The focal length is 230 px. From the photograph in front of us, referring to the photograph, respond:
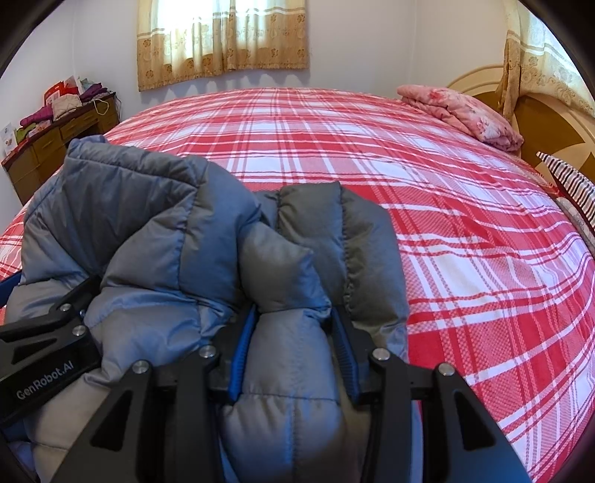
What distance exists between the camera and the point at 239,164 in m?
0.268

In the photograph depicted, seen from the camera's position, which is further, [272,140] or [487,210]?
[272,140]

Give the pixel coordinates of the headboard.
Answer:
[536, 123]

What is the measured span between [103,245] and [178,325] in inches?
2.79

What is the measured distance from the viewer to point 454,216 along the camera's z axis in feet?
0.684

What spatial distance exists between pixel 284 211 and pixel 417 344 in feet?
0.366

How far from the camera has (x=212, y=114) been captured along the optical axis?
49.4cm

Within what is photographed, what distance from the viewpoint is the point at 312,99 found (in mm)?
649

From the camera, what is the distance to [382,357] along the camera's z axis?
6.7 cm

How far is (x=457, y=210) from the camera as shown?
217 mm

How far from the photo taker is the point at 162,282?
0.089 meters

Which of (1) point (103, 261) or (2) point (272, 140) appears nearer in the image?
(1) point (103, 261)

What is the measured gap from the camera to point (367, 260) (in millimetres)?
108

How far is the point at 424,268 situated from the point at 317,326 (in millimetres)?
114

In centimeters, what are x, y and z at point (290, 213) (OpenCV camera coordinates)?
(-0.1, -2.0, 11.8)

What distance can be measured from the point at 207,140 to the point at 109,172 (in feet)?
0.964

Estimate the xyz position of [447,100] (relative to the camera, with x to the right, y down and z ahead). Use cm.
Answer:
(64.8, -64.1, 63.0)
